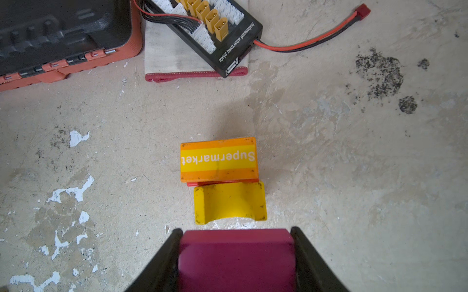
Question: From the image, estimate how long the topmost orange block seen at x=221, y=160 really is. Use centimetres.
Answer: Best guess, 5.7 centimetres.

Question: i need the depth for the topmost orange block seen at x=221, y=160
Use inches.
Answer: Somewhere near 4.8 inches.

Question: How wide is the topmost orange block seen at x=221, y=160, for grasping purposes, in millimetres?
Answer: About 28 millimetres across.

